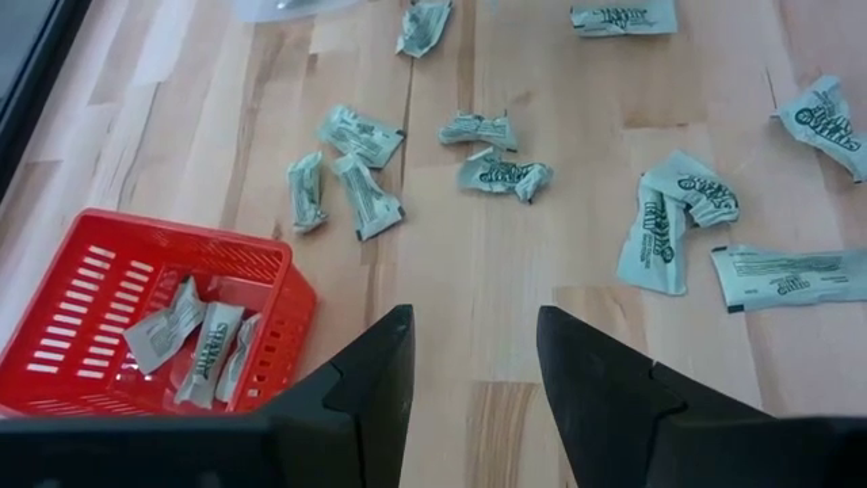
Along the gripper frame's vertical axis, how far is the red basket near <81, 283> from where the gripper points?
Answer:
Move the gripper 0.052 metres down.
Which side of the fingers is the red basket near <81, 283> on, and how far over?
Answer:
Best guess: 0.220 metres left.
